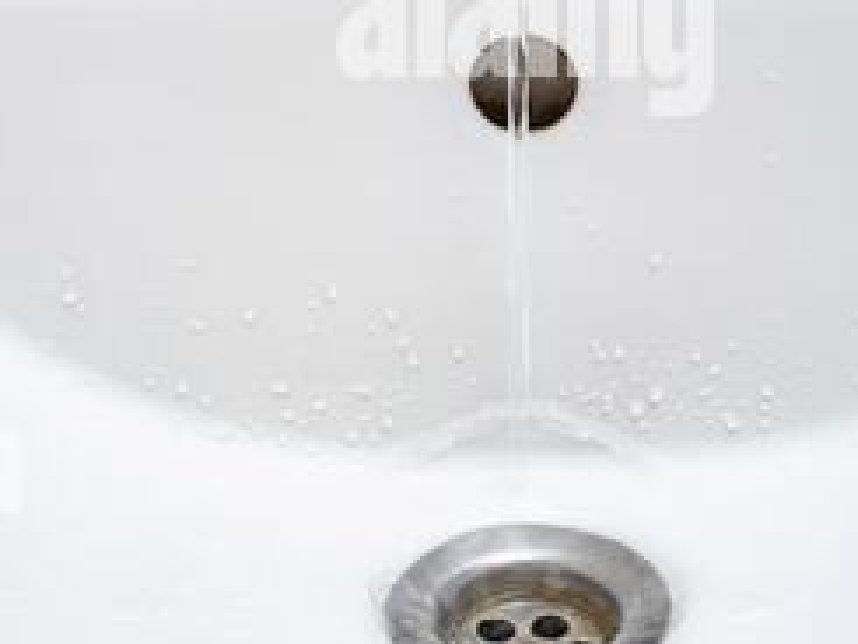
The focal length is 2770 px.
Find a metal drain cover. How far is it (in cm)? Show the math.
Location: (527, 610)
Edges: (386, 617), (670, 607)
Size in the image = sqrt((670 - 386)^2 + (617 - 607)^2) = 284 px
Actual size ≈ 6.6 cm
Depth = focal length * actual size / size in the image = 2770 * 6.6 / 284 = 64.4 cm
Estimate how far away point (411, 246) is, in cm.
69.5
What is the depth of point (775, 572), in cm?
64.9
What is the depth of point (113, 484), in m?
0.68
